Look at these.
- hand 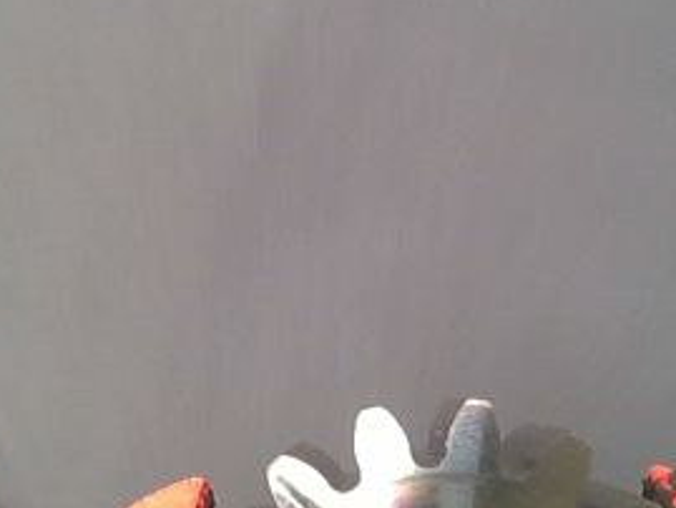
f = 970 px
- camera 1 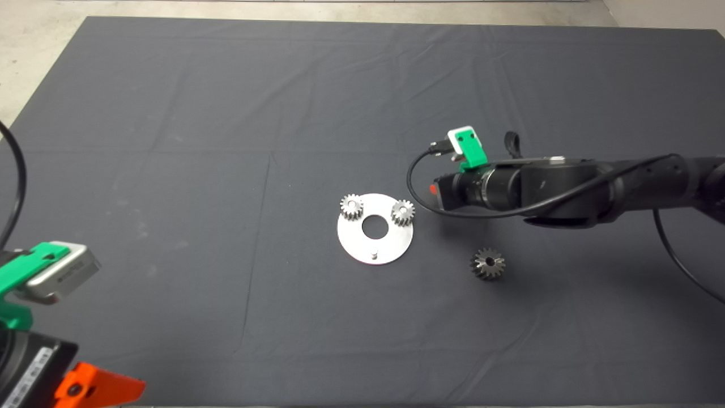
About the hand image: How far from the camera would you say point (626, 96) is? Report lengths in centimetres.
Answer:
20.3
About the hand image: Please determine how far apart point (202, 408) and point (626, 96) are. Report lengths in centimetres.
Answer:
10.9
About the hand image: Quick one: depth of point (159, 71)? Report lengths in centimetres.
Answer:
19.5
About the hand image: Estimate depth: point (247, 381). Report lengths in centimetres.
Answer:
18.3
